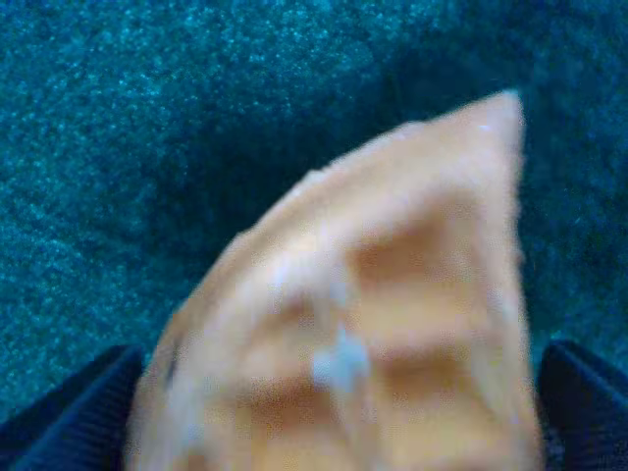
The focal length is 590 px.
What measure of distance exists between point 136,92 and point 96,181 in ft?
0.09

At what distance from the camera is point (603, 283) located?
0.17 metres

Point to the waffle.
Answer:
(392, 295)

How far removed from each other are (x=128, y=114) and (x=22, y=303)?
58mm

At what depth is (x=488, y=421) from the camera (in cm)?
8.8

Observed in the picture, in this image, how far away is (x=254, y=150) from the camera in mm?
161

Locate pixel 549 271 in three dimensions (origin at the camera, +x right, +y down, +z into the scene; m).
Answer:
(0.064, 0.010, 0.167)

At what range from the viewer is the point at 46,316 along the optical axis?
162 millimetres

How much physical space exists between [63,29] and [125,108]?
0.083 ft

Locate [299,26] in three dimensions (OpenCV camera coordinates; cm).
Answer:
(-0.5, -5.6, 15.9)

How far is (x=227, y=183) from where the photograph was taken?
162 mm

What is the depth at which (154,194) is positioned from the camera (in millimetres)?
161

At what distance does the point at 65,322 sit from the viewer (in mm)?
162

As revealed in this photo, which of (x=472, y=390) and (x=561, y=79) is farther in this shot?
(x=561, y=79)

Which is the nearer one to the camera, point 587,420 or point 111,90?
point 587,420

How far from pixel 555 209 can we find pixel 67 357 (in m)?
0.14

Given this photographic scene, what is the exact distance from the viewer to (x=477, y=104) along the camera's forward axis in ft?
0.53

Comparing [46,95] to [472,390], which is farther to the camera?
[46,95]
